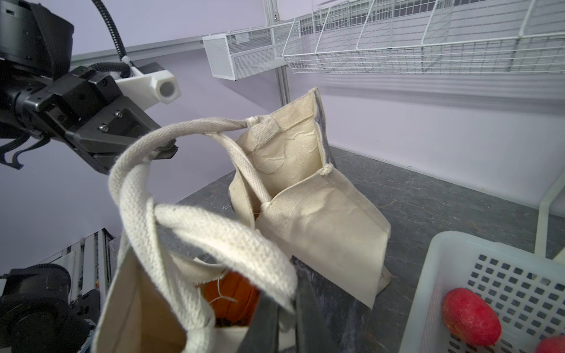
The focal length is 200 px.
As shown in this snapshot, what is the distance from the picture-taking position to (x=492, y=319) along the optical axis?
22.9cm

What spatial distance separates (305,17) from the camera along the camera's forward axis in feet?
1.941

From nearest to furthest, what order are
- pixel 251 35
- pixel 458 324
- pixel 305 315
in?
pixel 305 315 → pixel 458 324 → pixel 251 35

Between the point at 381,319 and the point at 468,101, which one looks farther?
the point at 468,101

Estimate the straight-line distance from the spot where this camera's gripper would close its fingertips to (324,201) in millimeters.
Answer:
141

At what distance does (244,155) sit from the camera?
9.31 inches

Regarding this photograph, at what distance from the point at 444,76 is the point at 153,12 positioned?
0.720 metres

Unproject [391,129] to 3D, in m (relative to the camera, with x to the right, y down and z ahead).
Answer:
(0.312, -0.111, 0.582)

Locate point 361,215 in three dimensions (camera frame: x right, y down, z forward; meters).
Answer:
(0.095, 0.053, 0.248)

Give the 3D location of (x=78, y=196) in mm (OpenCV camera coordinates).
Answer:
(-549, 66, 525)

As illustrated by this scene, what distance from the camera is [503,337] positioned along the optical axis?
0.251 metres

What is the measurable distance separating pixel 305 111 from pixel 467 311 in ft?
1.010

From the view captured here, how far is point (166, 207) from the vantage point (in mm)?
106

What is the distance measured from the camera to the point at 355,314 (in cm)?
30.5

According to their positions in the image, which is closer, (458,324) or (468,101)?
(458,324)

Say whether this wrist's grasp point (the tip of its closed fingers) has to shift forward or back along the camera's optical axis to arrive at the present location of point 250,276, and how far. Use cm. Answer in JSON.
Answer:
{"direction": "back", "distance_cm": 1.8}

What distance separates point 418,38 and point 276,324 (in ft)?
1.880

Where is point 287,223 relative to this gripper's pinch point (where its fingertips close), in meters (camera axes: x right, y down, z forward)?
(0.004, 0.004, 0.122)

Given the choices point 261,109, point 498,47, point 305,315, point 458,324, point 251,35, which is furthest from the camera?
point 261,109

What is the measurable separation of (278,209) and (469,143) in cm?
51.0

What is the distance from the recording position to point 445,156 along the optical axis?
0.506 meters

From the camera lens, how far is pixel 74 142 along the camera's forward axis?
0.195m

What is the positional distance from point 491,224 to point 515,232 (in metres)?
0.032

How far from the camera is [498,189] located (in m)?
0.454

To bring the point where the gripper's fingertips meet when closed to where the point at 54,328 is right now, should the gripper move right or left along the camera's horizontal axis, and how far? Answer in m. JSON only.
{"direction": "left", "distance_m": 0.309}

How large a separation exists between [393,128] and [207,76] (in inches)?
23.29

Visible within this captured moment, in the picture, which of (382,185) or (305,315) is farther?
(382,185)
